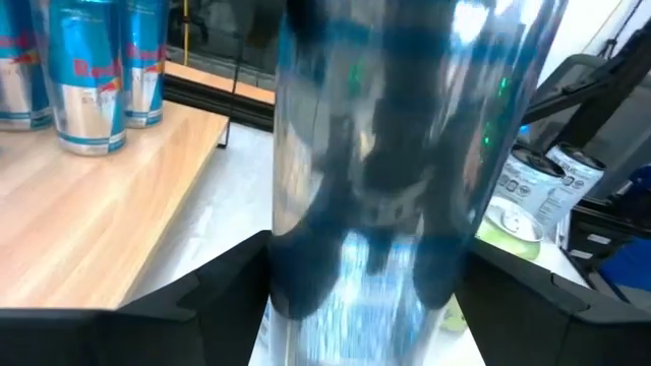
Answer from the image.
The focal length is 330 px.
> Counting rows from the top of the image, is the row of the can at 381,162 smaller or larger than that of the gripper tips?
smaller
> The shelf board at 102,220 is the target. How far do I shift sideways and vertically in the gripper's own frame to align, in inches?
6.8 in left / 1.9 in down
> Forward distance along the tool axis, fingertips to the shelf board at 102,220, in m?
0.114 m
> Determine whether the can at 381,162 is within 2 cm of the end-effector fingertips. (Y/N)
N
